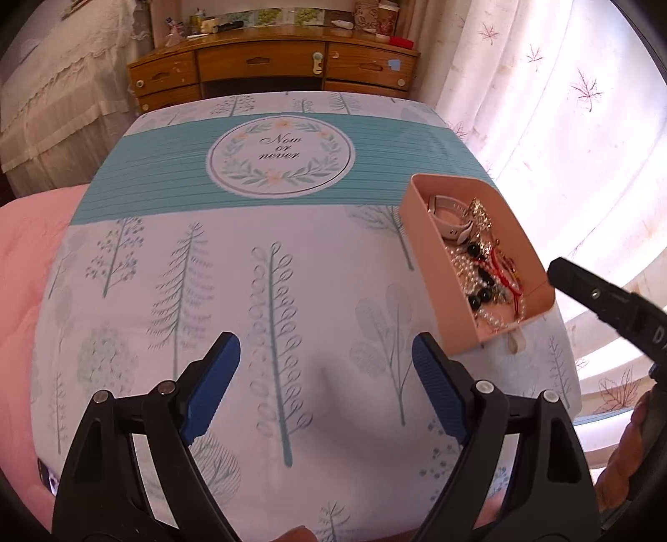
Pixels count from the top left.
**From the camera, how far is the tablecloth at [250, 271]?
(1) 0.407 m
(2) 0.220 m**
2

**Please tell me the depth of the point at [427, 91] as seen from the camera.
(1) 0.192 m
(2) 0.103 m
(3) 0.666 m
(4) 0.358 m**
3

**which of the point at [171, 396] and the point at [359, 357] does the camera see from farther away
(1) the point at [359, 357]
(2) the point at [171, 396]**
1

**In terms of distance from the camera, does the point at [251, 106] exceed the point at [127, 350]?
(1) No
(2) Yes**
2

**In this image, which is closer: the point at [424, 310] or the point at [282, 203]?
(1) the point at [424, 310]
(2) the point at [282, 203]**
1

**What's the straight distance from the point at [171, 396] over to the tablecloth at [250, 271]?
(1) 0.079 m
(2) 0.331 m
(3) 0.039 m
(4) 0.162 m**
4

